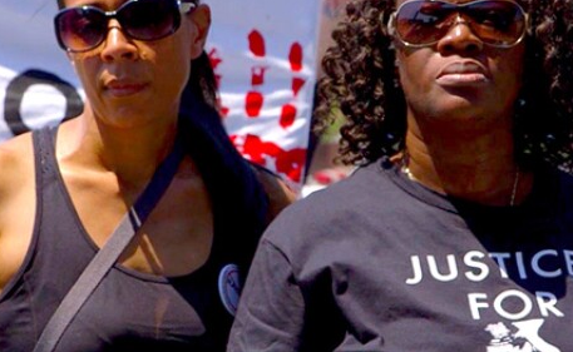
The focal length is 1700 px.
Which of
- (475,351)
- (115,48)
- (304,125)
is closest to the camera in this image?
(475,351)

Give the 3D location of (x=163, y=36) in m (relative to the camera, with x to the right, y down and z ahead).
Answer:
(-0.22, -0.25, 3.07)

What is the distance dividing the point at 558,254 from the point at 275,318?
47cm

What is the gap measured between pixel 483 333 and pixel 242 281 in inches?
24.6

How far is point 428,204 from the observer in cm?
276

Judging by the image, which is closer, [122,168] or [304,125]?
[122,168]

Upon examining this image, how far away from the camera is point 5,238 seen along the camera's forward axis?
3003mm

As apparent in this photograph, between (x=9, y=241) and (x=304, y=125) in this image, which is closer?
(x=9, y=241)

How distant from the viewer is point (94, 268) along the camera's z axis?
2984mm

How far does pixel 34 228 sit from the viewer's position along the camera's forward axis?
301 cm

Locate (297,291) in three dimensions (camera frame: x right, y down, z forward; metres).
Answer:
(0.02, 0.18, 2.65)

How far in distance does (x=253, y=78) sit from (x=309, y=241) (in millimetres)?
1968

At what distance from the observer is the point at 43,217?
3.02 m

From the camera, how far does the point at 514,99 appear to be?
288 cm

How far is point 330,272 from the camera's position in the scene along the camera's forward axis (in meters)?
2.65

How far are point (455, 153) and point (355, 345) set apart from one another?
0.39m

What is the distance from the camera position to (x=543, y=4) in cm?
289

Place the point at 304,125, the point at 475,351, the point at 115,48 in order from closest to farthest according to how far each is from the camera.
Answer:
1. the point at 475,351
2. the point at 115,48
3. the point at 304,125

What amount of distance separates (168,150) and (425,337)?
0.83 m

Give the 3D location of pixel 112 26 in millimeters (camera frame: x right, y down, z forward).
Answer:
(-310, -266, 3055)

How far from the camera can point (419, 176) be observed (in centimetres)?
284

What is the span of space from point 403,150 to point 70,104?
5.63 ft
